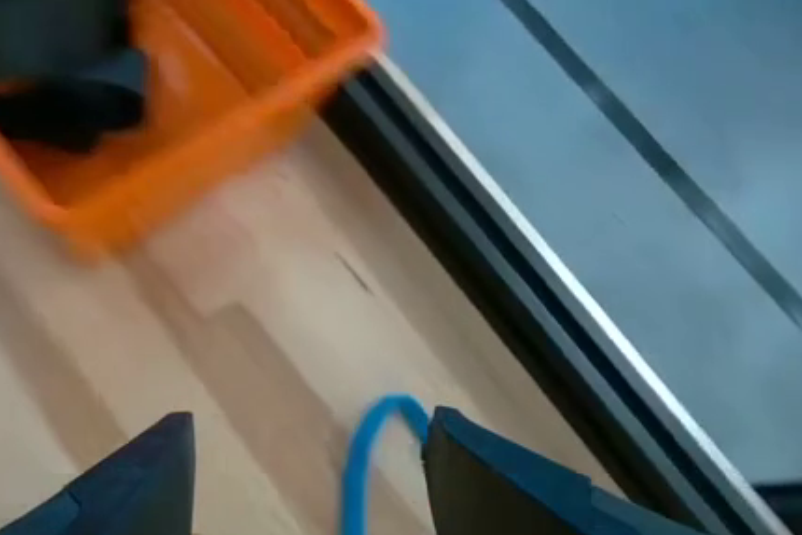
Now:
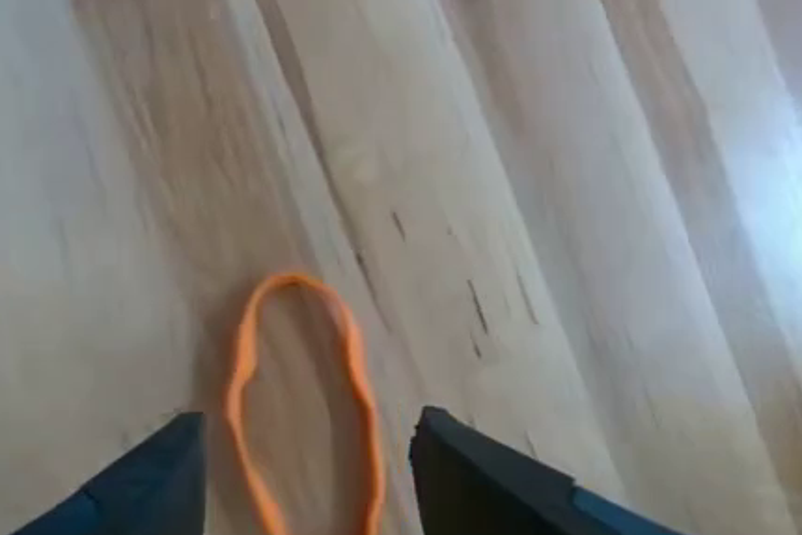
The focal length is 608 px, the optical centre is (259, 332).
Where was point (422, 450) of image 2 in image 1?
on the gripper
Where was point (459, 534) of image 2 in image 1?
on the gripper
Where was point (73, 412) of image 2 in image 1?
out of view
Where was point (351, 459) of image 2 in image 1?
out of view
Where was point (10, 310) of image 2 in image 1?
out of view
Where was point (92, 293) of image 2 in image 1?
out of view
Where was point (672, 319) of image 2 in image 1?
out of view
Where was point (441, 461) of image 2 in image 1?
on the gripper
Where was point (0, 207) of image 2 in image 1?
out of view
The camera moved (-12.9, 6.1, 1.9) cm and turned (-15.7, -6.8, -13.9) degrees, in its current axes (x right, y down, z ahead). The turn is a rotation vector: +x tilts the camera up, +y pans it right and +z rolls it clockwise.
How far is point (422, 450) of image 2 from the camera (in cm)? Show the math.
Match in image 1: it moves with the camera, so can't triangulate
Depth by eye ≈ 9.8 cm
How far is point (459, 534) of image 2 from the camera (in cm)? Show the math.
Match in image 1: it moves with the camera, so can't triangulate
Depth by eye ≈ 8.4 cm
